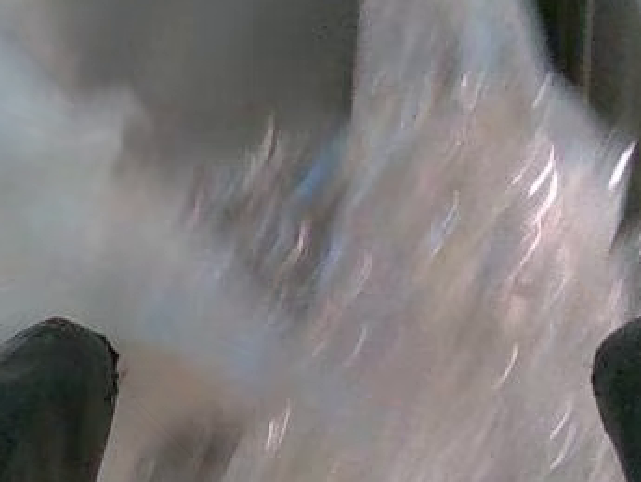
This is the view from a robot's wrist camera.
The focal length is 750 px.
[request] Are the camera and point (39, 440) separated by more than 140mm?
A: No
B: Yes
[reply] A
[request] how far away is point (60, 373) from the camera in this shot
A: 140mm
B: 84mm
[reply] B
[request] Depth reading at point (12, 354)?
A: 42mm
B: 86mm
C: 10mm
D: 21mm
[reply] B
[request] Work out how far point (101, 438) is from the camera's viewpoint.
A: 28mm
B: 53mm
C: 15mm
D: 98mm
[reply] D
